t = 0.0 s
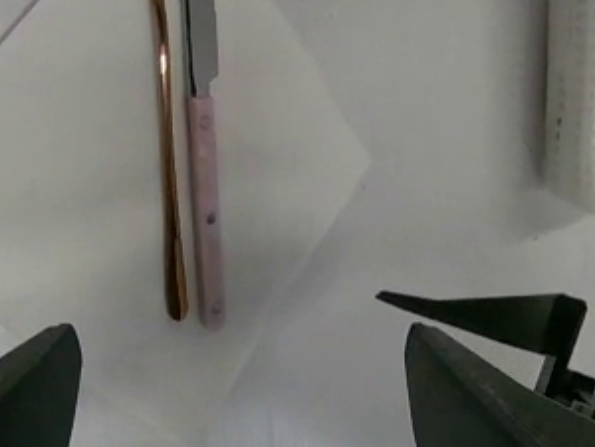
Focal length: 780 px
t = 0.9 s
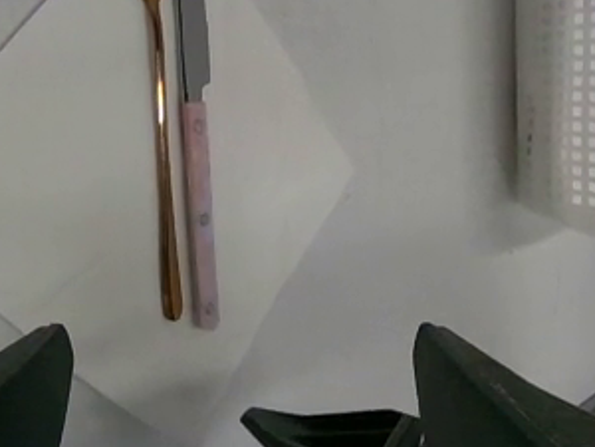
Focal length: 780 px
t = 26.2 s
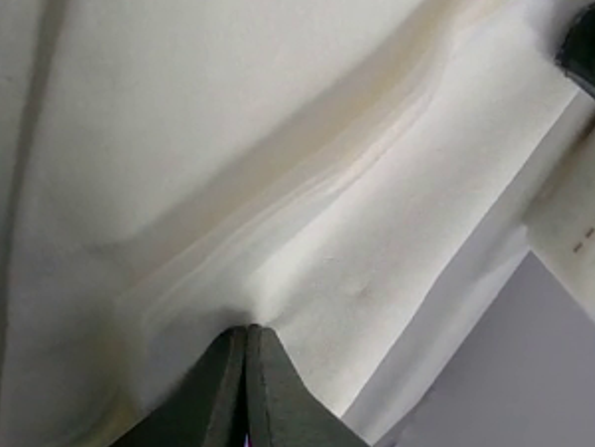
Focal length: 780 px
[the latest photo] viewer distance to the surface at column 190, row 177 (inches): 4.5
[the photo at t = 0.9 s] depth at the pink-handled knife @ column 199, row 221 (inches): 15.3
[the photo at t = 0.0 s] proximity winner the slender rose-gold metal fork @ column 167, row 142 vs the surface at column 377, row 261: slender rose-gold metal fork @ column 167, row 142
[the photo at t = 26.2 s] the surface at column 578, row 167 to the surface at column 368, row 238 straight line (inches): 12.4
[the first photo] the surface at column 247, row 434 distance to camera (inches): 16.8
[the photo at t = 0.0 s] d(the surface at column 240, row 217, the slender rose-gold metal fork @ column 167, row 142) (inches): 2.4
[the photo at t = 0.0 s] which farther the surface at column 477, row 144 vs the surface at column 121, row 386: surface at column 477, row 144
